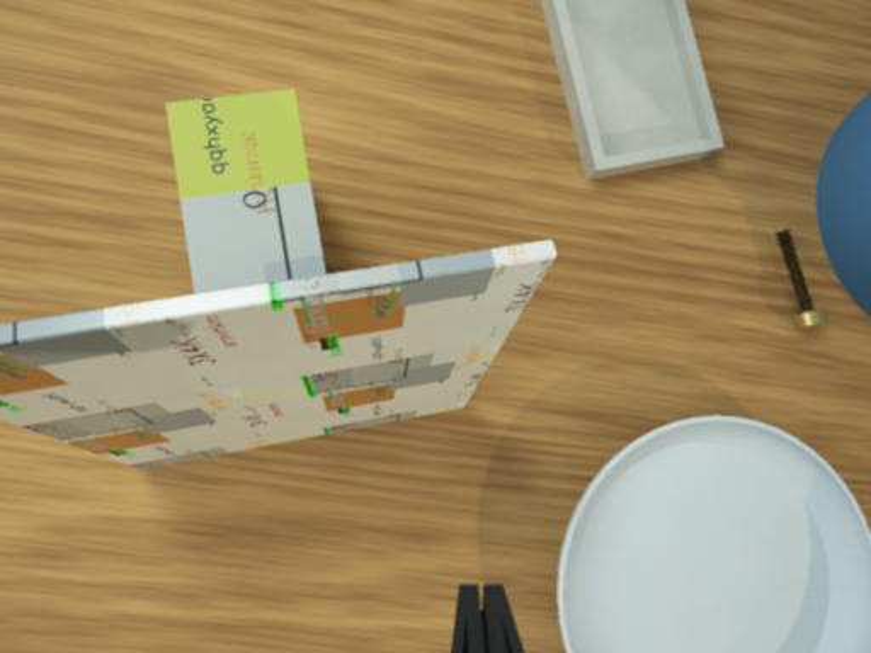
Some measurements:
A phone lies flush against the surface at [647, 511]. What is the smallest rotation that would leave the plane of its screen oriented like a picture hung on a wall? about 90°
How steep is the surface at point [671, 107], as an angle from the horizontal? about 0°
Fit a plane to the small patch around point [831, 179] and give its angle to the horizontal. about 76°
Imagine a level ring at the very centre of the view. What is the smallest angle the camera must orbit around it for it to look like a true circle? about 10°
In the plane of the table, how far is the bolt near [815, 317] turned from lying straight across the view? about 75°
